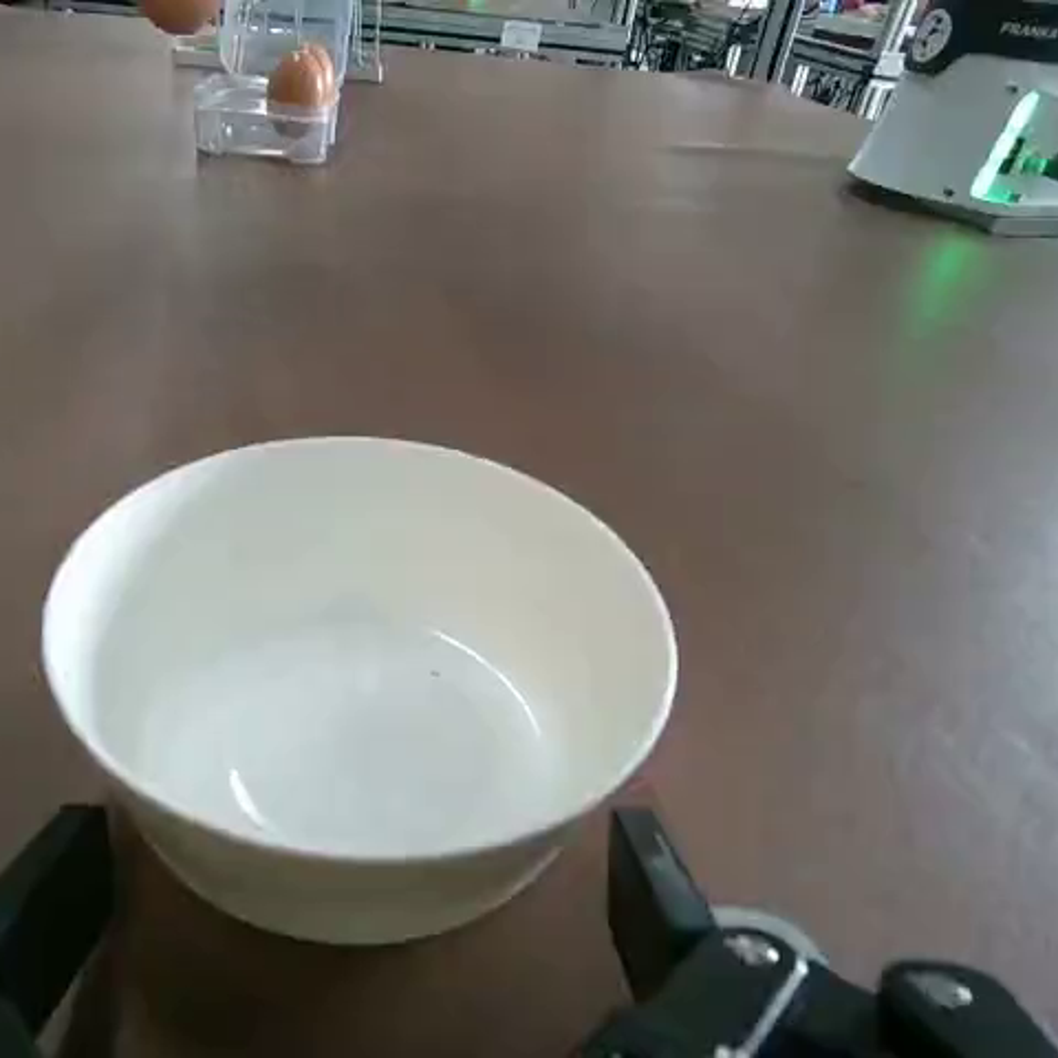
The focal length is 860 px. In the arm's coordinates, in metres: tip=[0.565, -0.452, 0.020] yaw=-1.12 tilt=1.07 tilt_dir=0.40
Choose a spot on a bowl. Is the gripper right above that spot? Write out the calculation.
Bowl: pixel (362, 662)
Where the gripper would land: (361, 855)
Offset right in the picture ≈ -0.002 m
Offset up in the picture ≈ 0.048 m
Picture right, in the arm's axes = (cos(yaw), sin(yaw)) = (cos(-1.12), sin(-1.12)) = (0.436, -0.900)
Picture up, in the arm's axes = (-sin(yaw), cos(yaw)) = (0.900, 0.436)
Move = offset right × picture right + offset up × picture up = -0.002 × (0.436, -0.900) + 0.048 × (0.900, 0.436) = (0.042, 0.023) m
Target = tip + move = (0.565, -0.452) + (0.042, 0.023) = (0.607, -0.429) m
Length of the move = √(0.042² + 0.023²) = 0.048 m
Lined up (within 0.02 m)? 0.048 ≥ 0.02, so no
